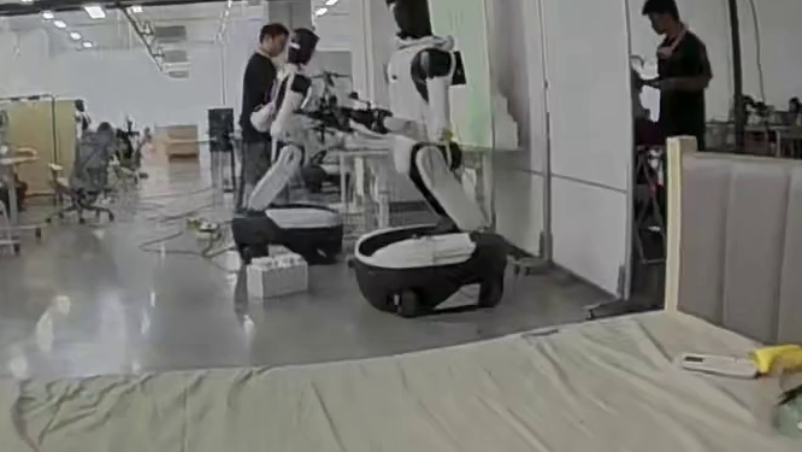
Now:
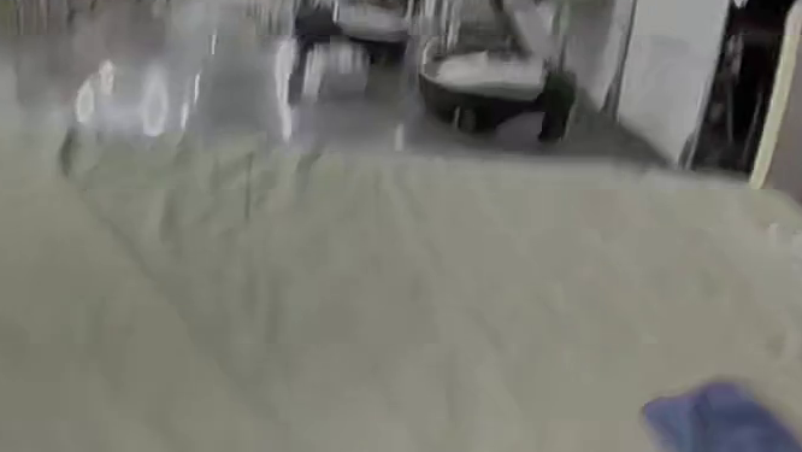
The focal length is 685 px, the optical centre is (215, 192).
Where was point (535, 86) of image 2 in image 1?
[464, 256]
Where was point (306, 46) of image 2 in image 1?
[246, 251]
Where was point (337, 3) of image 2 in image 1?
[269, 205]
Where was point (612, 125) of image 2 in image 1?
[552, 269]
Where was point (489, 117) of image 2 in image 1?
[428, 295]
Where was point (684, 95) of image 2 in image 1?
[609, 228]
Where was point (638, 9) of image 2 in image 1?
[553, 153]
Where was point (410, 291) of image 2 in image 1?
out of view
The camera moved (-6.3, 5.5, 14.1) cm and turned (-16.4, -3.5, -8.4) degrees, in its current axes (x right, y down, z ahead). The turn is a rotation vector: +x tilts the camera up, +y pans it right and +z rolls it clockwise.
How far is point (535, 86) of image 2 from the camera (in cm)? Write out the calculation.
Same point in image 1: (464, 256)
Lens distortion: too large to triangulate
Depth by eye ≈ 281.8 cm
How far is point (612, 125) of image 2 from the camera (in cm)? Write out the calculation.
Same point in image 1: (552, 269)
Lens distortion: too large to triangulate
Depth by eye ≈ 330.2 cm
